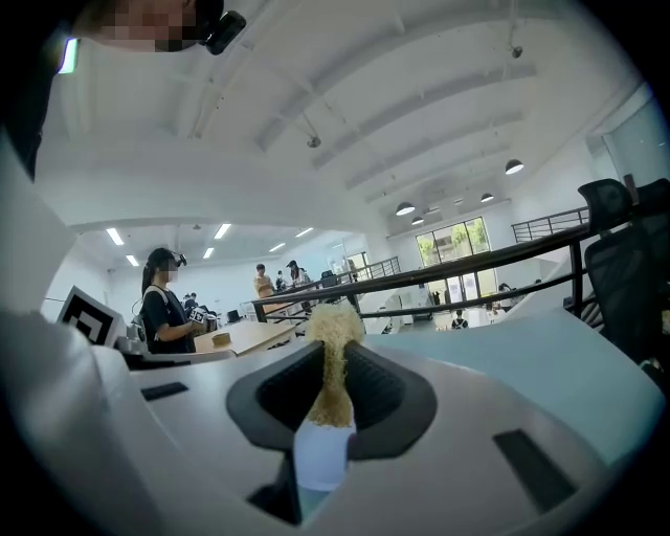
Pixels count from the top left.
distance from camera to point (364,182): 4431 millimeters
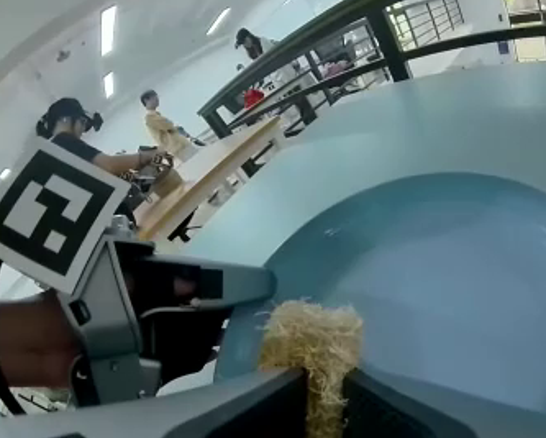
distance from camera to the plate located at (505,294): 98 millimeters
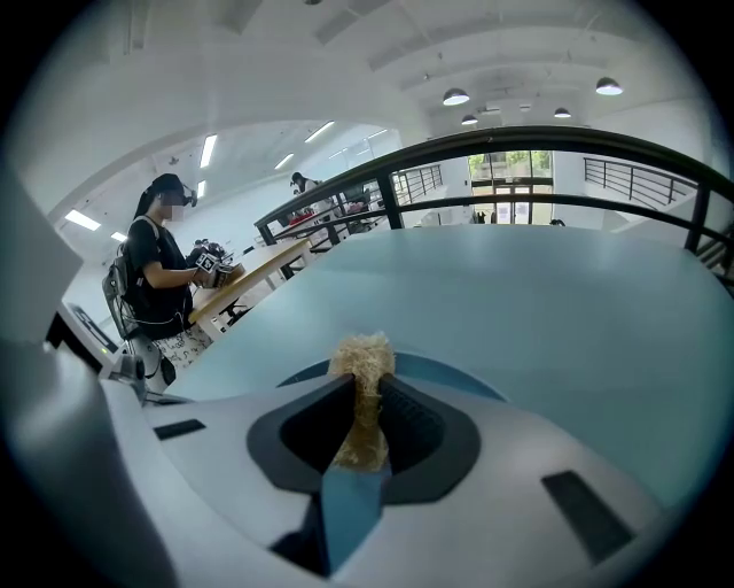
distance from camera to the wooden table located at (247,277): 778 millimeters
